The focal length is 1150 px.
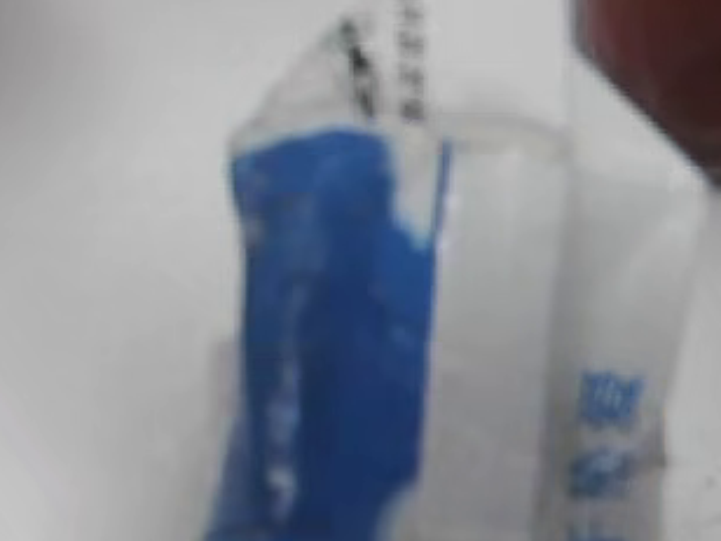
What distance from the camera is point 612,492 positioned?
8.1 cm

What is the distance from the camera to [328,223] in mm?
74

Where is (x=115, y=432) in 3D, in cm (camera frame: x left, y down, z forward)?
(3.7, 2.5, 17.5)

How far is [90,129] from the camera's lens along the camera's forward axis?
0.187m

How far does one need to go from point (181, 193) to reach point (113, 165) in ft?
0.038

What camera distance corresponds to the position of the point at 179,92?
191mm

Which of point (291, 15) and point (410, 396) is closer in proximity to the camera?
point (410, 396)

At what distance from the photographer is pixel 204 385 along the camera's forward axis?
0.587 feet

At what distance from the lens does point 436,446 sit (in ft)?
0.235

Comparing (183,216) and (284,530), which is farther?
(183,216)

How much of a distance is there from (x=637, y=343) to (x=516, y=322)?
0.52 inches

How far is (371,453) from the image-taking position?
7.1cm

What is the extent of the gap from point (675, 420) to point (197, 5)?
0.106m

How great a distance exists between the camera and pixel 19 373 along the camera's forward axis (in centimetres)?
17.4

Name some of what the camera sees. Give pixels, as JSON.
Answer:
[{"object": "carton", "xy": [417, 521]}]

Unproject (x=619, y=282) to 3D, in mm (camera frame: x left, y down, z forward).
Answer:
(-18, 1, 81)

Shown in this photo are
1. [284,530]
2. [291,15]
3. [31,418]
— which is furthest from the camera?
[291,15]
